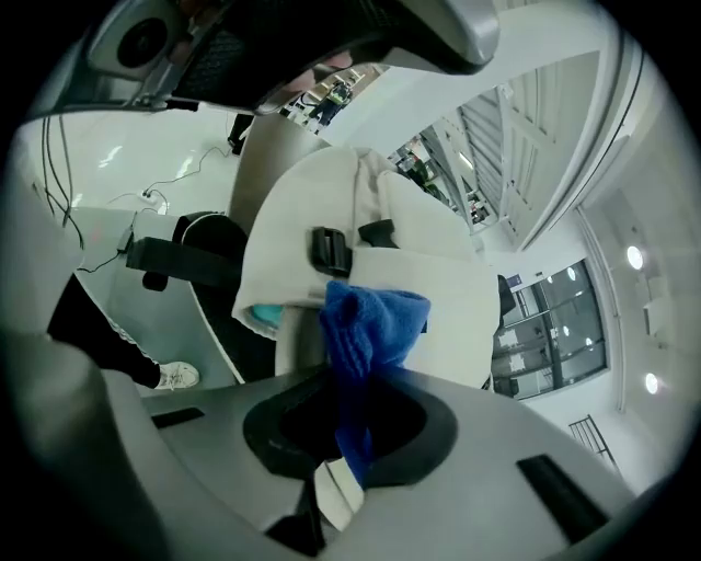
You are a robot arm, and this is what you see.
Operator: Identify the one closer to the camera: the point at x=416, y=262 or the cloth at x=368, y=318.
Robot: cloth
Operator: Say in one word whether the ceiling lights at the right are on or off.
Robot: On
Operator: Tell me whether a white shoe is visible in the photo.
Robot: Yes, at the lower left.
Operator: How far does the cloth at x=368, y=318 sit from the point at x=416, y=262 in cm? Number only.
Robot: 6.8
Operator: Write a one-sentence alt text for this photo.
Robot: A fisheye view shows a gripper holding a blue cloth against a cream fabric item with a black buckle in a bright indoor space.
